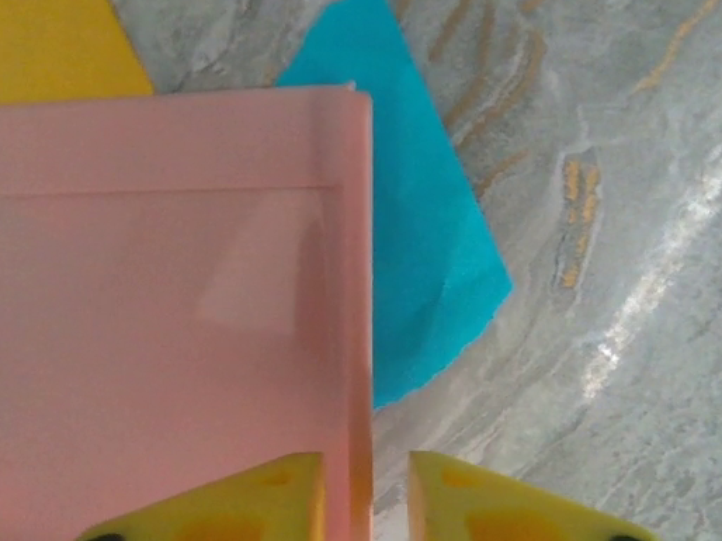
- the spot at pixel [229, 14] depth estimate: 0.086 metres
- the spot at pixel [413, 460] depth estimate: 0.086 metres
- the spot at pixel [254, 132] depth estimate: 0.092 metres
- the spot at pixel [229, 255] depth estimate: 0.100 metres
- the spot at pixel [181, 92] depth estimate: 0.092 metres
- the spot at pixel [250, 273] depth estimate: 0.101 metres
